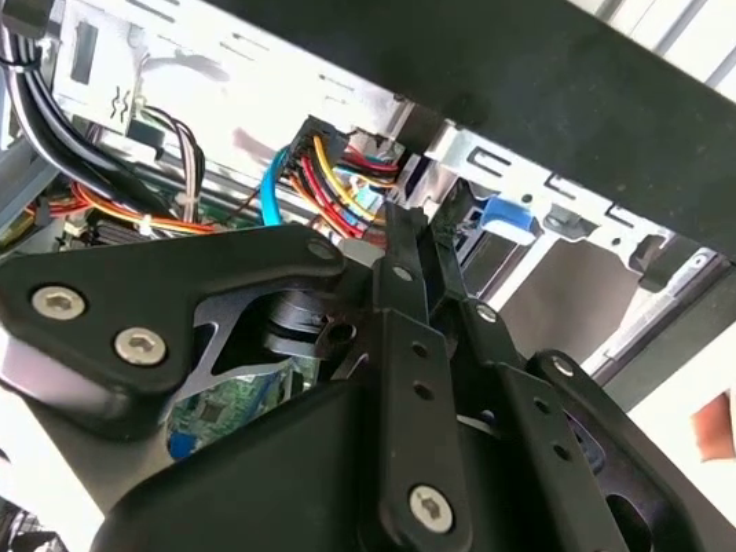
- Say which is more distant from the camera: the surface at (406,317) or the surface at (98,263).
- The surface at (406,317).
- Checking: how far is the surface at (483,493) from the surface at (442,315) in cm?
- ~5.8 centimeters.
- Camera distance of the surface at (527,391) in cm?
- ~9.5 centimeters.
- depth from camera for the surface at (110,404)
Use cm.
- ~6.5 centimeters.
